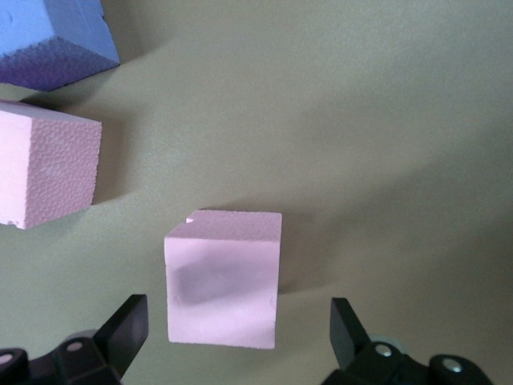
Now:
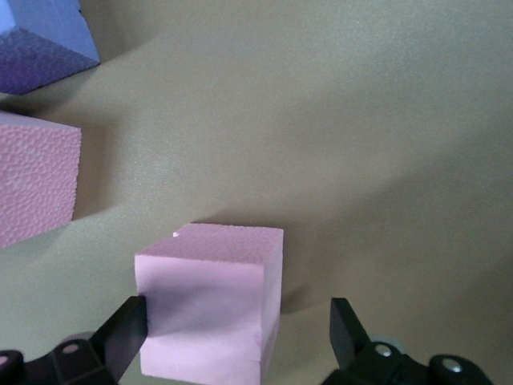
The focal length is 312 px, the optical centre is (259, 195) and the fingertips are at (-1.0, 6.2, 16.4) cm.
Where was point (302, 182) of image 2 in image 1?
[299, 174]
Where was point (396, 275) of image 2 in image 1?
[393, 261]
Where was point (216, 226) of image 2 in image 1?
[222, 212]
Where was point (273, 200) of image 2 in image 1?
[273, 189]
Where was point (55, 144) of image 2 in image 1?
[80, 136]
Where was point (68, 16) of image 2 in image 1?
[94, 23]
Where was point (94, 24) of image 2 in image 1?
[115, 29]
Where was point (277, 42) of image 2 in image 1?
[279, 48]
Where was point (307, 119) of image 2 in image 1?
[304, 117]
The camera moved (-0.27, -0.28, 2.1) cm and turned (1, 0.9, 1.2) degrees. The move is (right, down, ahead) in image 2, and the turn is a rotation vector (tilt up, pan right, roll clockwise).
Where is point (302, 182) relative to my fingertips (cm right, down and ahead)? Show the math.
Match in image 1: (299, 174)
Lens distortion: small
Corrected for the turn = (299, 174) rotated by (-1, -0.9, -1.2) degrees = (294, 179)
Shift in x = 294 - 302 = -8 px, too small to triangulate
Estimated depth ≈ 18.5 cm
Right of the camera = (x - centre x) · depth / focal length = (302 - 259) · 18.5 / 312 = 2.5 cm
Down from the camera = (y - centre y) · depth / focal length = (182 - 195) · 18.5 / 312 = -0.8 cm
Offset = (right, down, depth) - fingertips = (2.5, -0.8, 18.5) - (-1.0, 6.2, 16.4) = (3.5, -7.0, 2.1) cm
Between the fingers? no
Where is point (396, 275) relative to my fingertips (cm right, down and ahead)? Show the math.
Match in image 1: (393, 261)
Lens distortion: small
Corrected for the turn = (393, 261) rotated by (-1, -0.9, -1.2) degrees = (389, 263)
Shift in y = 263 - 275 = -12 px
Pixels from centre = 263 - 195 = 68 px
Depth = (focal length · move down - pixels from centre · move ahead) / shift = (312 · (-0.28) - 68 · 2.1) / (-12) = (-87.36 - 142.8) / (-12) = -230.16 / (-12) = 19.2 cm
Right of the camera = (x - centre x) · depth / focal length = (396 - 259) · 19.2 / 312 = 8.4 cm
Down from the camera = (y - centre y) · depth / focal length = (275 - 195) · 19.2 / 312 = 4.9 cm
Offset = (right, down, depth) - fingertips = (8.4, 4.9, 19.2) - (-1.0, 6.2, 16.4) = (9.4, -1.3, 2.8) cm
Between the fingers? no
